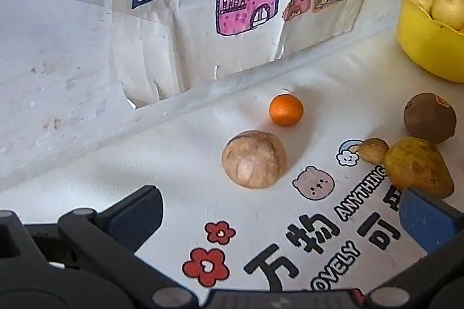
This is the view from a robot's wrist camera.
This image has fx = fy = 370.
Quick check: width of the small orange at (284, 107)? 0.033 m.
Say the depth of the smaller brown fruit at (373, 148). 0.345 m.
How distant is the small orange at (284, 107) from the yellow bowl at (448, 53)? 0.276 m.
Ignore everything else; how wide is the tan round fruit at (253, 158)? 0.051 m.
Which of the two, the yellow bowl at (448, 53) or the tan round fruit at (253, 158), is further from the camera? The yellow bowl.
